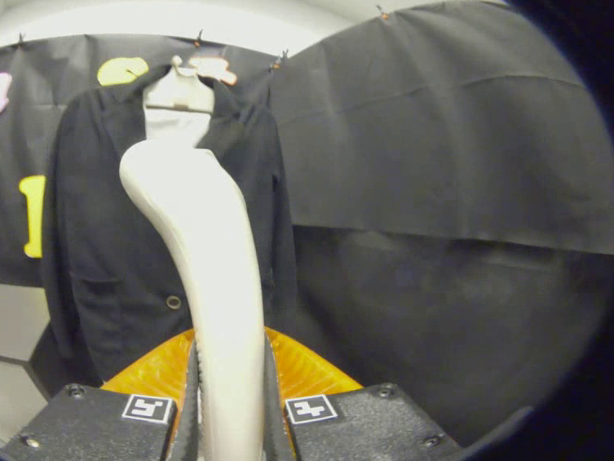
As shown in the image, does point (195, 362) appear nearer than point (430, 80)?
Yes

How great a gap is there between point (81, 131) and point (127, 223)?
172 mm

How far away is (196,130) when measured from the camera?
1.155 ft

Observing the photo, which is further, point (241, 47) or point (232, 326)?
point (241, 47)

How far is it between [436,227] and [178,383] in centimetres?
47.8

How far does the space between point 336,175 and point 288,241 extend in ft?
0.834

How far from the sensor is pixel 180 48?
64.2 centimetres

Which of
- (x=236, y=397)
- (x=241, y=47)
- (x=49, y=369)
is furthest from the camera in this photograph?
(x=241, y=47)

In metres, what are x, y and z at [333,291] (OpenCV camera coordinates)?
(0.074, 0.181, 0.671)

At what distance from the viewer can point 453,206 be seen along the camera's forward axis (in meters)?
0.415

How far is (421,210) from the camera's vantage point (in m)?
0.470

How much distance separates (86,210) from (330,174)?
1.777 feet

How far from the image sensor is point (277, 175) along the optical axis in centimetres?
44.9

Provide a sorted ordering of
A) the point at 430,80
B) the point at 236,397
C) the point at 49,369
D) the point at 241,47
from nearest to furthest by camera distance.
the point at 236,397 → the point at 49,369 → the point at 430,80 → the point at 241,47

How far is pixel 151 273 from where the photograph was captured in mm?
303

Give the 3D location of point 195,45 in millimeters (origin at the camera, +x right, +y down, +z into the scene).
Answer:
(-351, -804, 673)

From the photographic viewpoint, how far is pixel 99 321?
0.812 feet

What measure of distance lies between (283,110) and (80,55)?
0.766 m

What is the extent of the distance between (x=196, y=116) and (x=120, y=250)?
265 mm

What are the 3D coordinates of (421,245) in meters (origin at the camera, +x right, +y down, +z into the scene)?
(0.229, 0.033, 0.482)

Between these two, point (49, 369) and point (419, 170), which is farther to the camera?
point (419, 170)

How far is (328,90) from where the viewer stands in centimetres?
62.9

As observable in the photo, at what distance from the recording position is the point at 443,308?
466 millimetres
